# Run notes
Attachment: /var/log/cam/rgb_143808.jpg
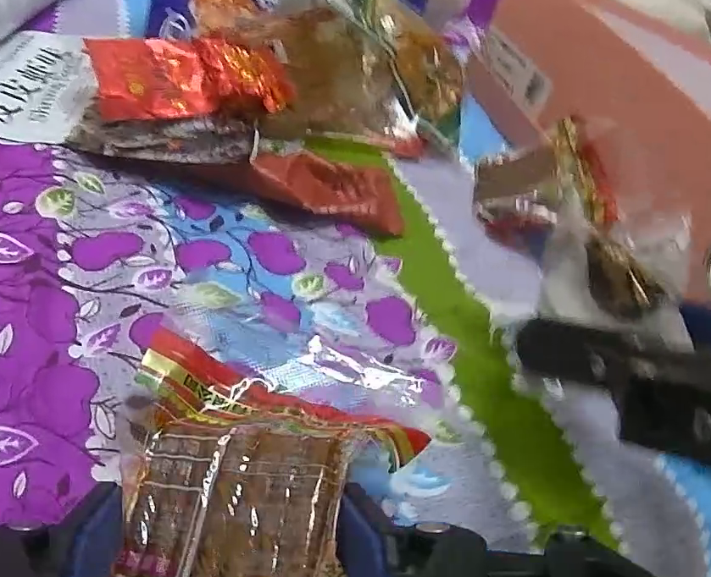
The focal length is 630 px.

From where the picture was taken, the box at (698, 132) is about 0.289 metres away.
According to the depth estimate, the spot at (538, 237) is 0.354 metres from the camera.
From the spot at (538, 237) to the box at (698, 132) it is 0.113 metres.
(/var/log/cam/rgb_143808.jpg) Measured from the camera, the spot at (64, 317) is 0.205 metres away.
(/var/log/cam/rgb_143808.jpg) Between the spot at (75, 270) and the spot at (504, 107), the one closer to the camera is the spot at (75, 270).
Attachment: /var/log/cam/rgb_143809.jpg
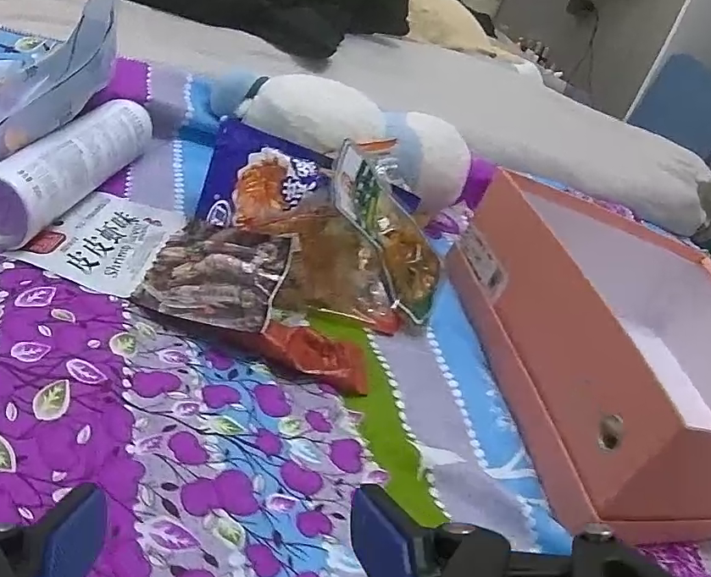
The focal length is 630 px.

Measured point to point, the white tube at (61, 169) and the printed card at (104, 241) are 0.061 metres apart.
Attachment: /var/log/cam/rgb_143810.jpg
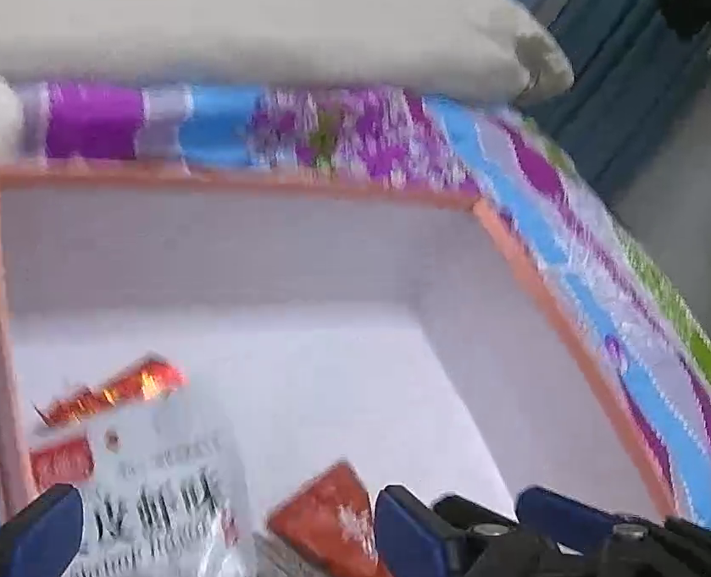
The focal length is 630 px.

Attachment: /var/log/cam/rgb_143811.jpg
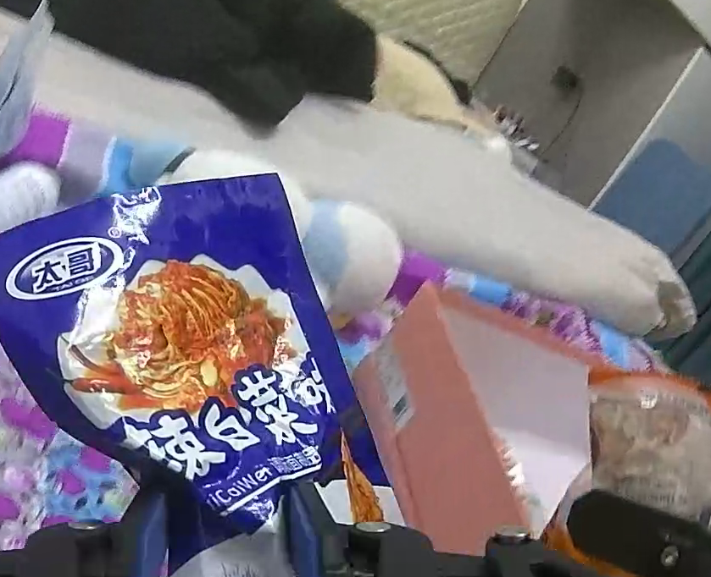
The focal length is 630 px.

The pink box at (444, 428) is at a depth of 0.433 metres.
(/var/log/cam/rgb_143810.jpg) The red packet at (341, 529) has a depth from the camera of 0.332 metres.
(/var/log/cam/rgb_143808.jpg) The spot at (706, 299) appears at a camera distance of 0.288 metres.
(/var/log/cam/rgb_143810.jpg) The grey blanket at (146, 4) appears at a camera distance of 0.557 metres.
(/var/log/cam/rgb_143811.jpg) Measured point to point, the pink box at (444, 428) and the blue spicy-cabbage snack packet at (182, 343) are 0.313 metres apart.
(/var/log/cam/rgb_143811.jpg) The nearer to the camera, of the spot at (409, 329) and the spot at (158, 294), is the spot at (158, 294).
